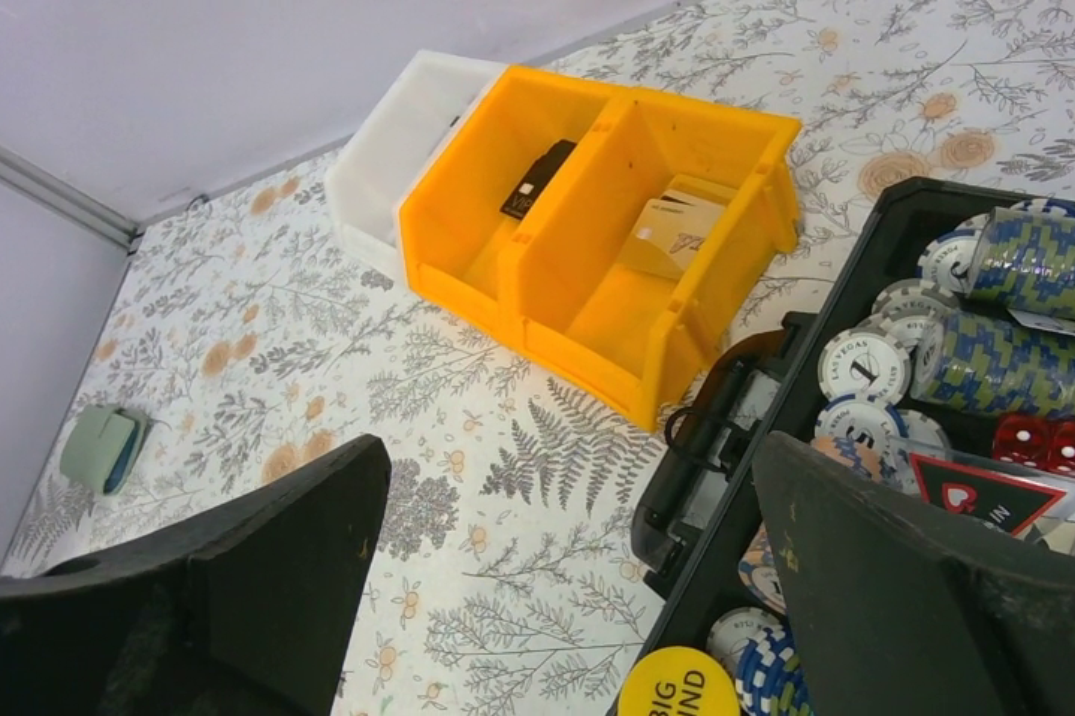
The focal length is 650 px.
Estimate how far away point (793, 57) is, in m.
0.47
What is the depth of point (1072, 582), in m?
0.06
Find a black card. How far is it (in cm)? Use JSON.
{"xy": [984, 494], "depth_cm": 24.2}
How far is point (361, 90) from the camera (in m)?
0.68
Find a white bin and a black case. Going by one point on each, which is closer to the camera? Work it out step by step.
White bin: pixel (420, 112), depth ~ 56.7 cm
Black case: pixel (923, 208), depth ~ 31.9 cm
Compare the depths: 31.9 < 56.7
Closer: black case
